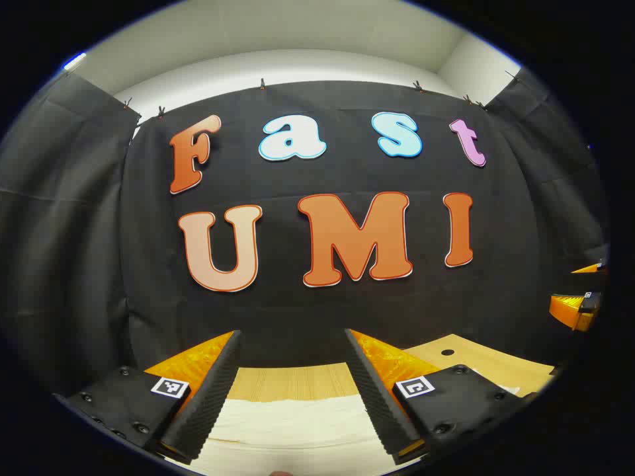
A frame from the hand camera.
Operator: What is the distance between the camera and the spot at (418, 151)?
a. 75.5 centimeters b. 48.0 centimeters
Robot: a. 75.5 centimeters
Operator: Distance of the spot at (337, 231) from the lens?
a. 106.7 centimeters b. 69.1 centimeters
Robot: b. 69.1 centimeters
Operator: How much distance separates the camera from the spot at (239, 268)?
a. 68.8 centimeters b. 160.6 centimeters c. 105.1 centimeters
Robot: a. 68.8 centimeters
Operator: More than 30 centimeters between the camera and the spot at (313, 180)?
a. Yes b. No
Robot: a. Yes
